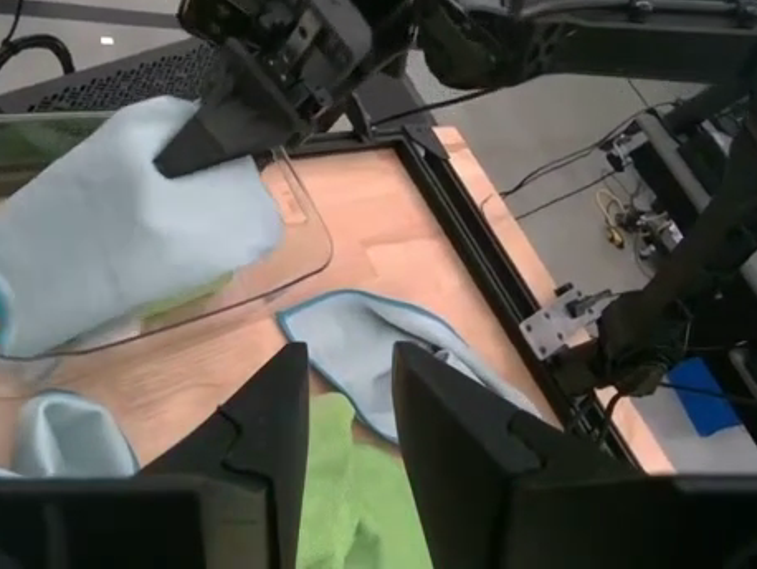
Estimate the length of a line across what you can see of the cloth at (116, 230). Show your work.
Physical size ≈ 10.0 cm
Endpoints: (83, 143), (148, 313)
Size in the image = √((148 − 83)² + (313 − 143)²) = 182 px
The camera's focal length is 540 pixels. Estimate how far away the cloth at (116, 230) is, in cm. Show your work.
Depth = focal length × physical size / size in the image = 540 × 10.0 / 182 = 29.7 cm
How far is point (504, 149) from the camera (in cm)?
267.7
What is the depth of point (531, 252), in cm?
81.3
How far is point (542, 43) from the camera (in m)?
0.329
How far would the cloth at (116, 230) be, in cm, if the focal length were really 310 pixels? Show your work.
Depth = focal length × physical size / size in the image = 310 × 10.0 / 182 = 17.0 cm
